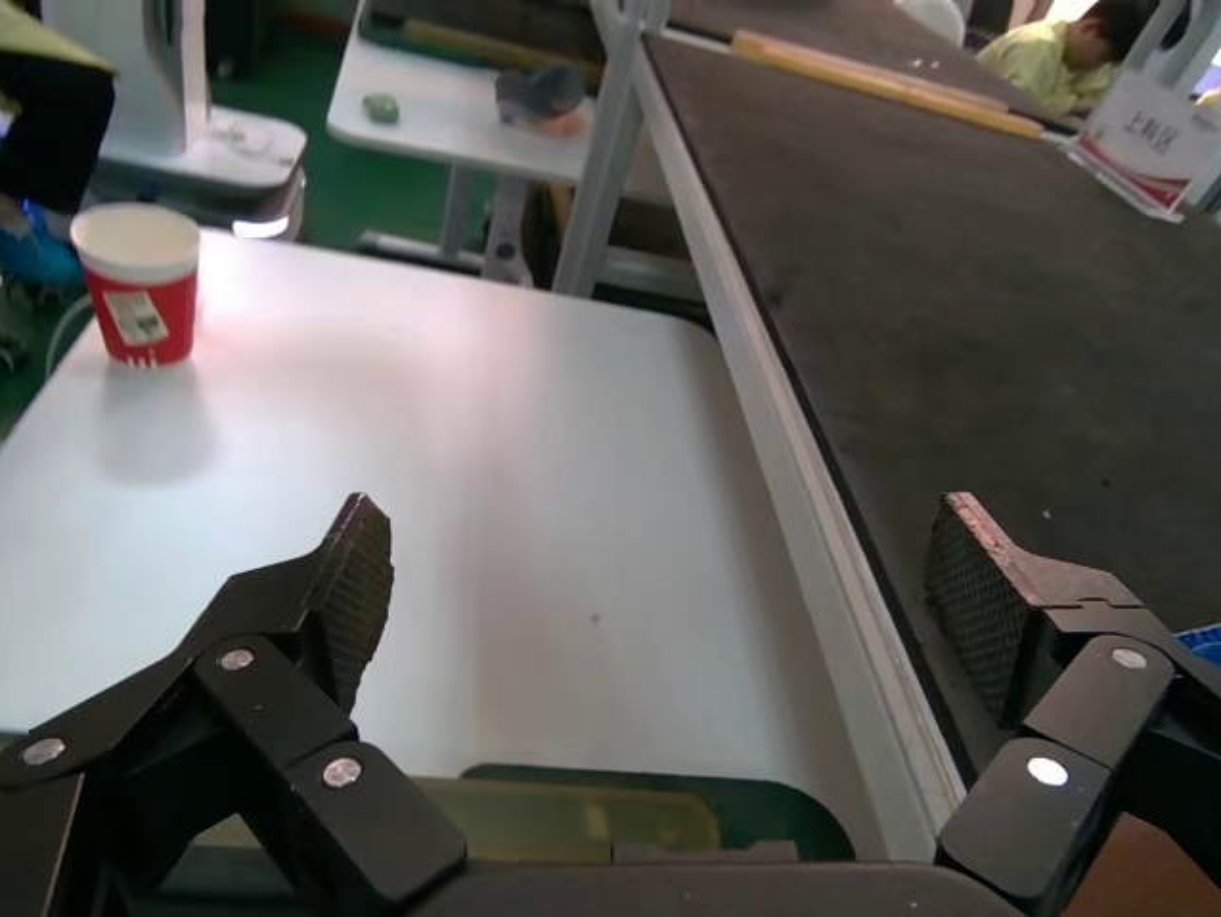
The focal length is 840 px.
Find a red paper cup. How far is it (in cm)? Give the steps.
Position in the image: (136, 240)
Opposite edges: (135, 203), (135, 364)
Size in pixels = 364 − 203 = 161 px
Physical size ≈ 12.1 cm
Distance from the camera = focal length × physical size ÷ size in pixels = 840 × 12.1 ÷ 161 = 63.1 cm
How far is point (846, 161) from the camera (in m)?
0.76
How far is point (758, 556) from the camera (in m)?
0.67
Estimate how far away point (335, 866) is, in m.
0.07
